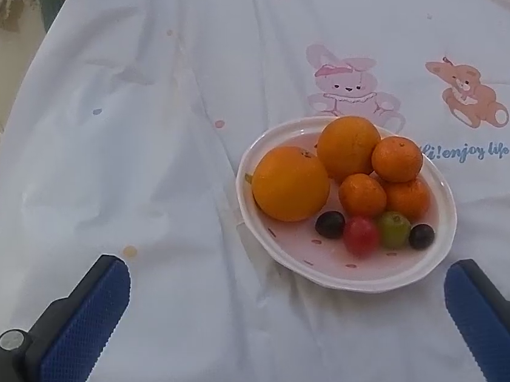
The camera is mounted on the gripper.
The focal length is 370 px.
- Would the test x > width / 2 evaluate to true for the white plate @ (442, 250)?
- yes
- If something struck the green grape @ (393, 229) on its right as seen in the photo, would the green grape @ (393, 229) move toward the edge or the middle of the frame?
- the middle
